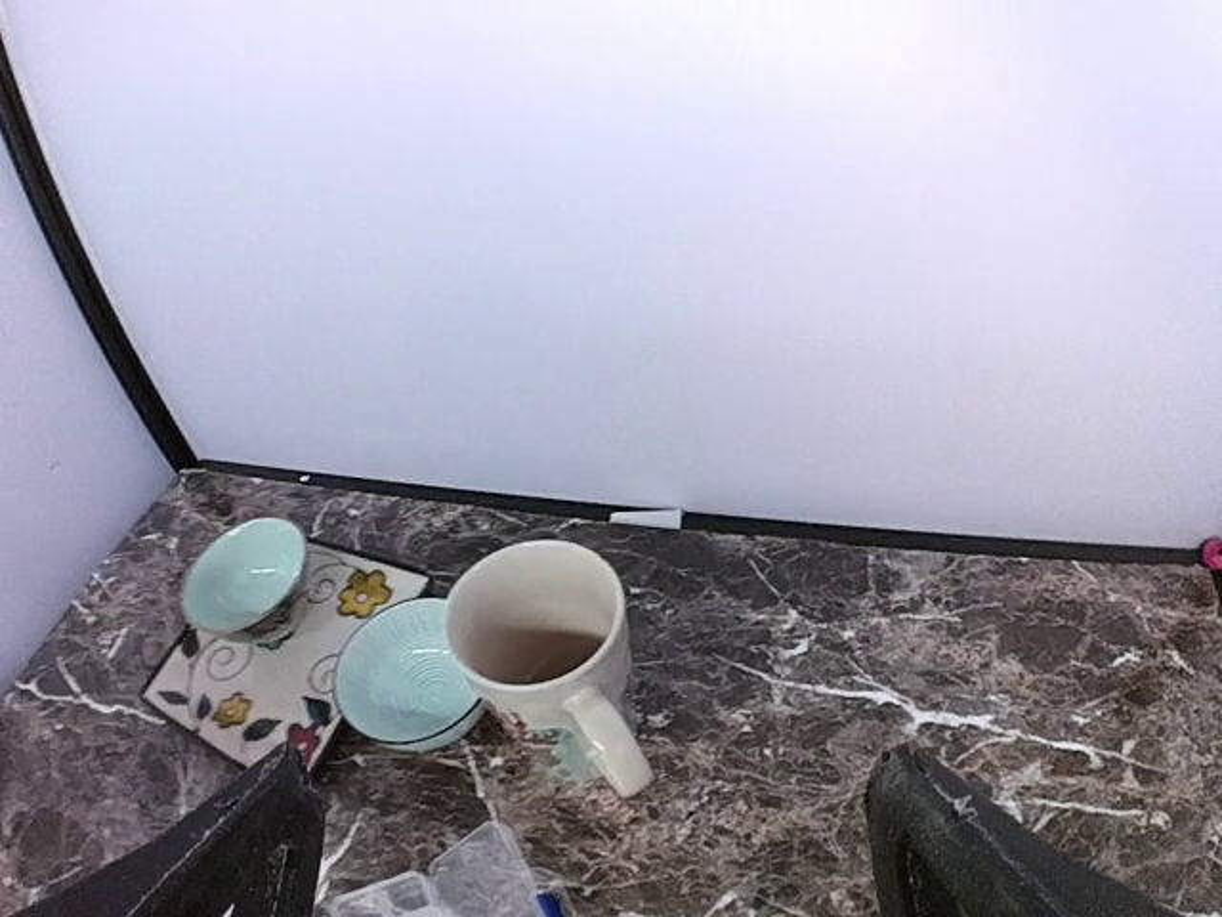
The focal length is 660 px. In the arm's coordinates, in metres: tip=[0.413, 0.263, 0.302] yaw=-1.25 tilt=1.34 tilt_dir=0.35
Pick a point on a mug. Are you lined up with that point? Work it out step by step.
Mug: pixel (537, 625)
Where the gripper would land if it went straight down: below the image
Error right in the image ≈ -0.063 m
Error up in the image ≈ 0.183 m
Image right, in the arm's axes = (cos(yaw), sin(yaw)) = (cos(-1.25), sin(-1.25)) = (0.315, -0.949)
Image up, in the arm's axes = (-sin(yaw), cos(yaw)) = (0.949, 0.315)
Move = error right × image right + error up × image up = -0.063 × (0.315, -0.949) + 0.183 × (0.949, 0.315) = (0.154, 0.117) m
Target = tip + move = (0.413, 0.263) + (0.154, 0.117) = (0.567, 0.380) m
Length of the move = √(0.154² + 0.117²) = 0.193 m
Lined up (within 0.02 m)? 0.193 ≥ 0.02, so no
